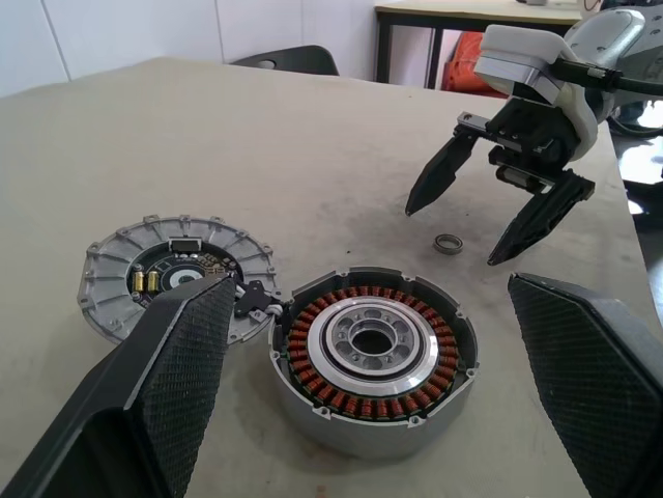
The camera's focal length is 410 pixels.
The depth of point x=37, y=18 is 57.3 cm.
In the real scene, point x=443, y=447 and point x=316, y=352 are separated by 6.5 cm, point to point.
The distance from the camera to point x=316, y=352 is 17.5 cm.
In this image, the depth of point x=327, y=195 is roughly 33.7 cm.
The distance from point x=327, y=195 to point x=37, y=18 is 56.6 cm.
